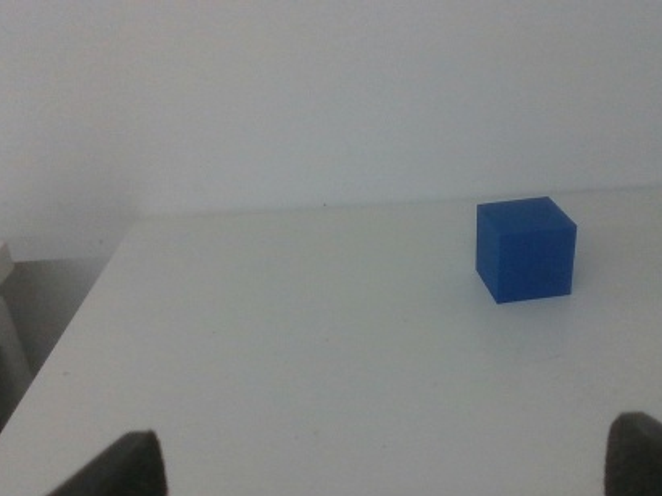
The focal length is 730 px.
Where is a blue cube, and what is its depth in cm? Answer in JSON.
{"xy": [525, 231], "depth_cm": 45.9}
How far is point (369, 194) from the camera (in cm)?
61.8
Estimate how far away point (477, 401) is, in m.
0.390
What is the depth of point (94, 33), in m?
0.552
